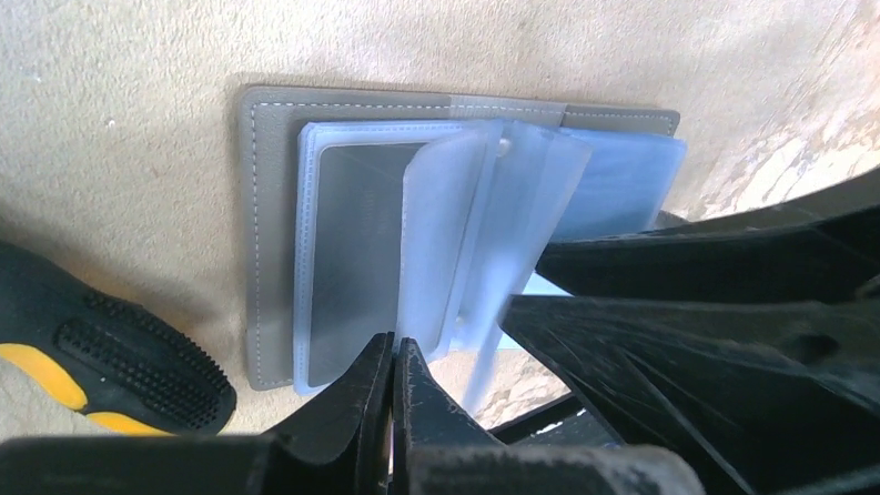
Prompt: To drag the grey bifold card holder at (x=277, y=108) away from the centre of the photo, which way should it be pulled, right or left?
Response: left

Prompt: A puck slides from the grey bifold card holder at (x=277, y=108) horizontally toward the right border of the image. Will it go over the image's central vertical line?
Response: yes

